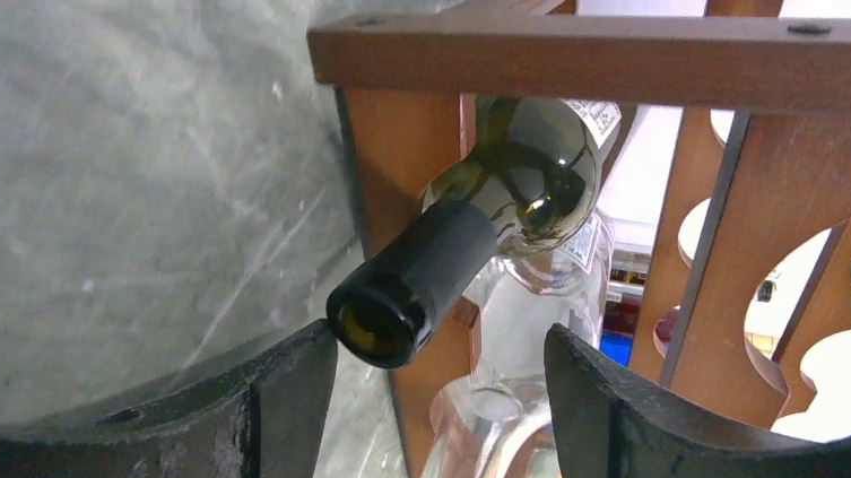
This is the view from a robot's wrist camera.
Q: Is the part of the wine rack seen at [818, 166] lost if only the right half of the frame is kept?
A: No
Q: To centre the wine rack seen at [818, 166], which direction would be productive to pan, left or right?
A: Right
